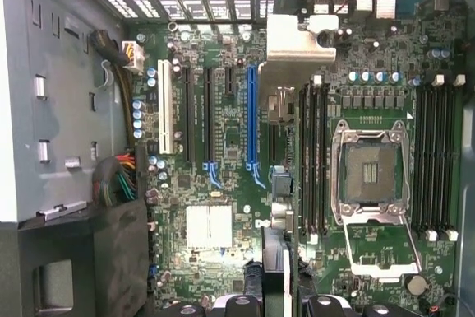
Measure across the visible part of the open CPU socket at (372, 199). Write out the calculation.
True span ≈ 13.9 cm
Endpoints: (366, 130), (380, 281)
Span in pixels = √((380 − 366)² + (281 − 130)²) = 152 px
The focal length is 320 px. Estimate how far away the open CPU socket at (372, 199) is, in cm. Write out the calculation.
Depth = focal length × true span ÷ span in pixels = 320 × 13.9 ÷ 152 = 29.3 cm
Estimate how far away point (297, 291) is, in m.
0.126
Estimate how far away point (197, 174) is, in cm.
31.7
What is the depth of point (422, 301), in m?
0.328
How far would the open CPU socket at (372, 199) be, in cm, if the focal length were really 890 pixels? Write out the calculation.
Depth = focal length × true span ÷ span in pixels = 890 × 13.9 ÷ 152 = 81.4 cm
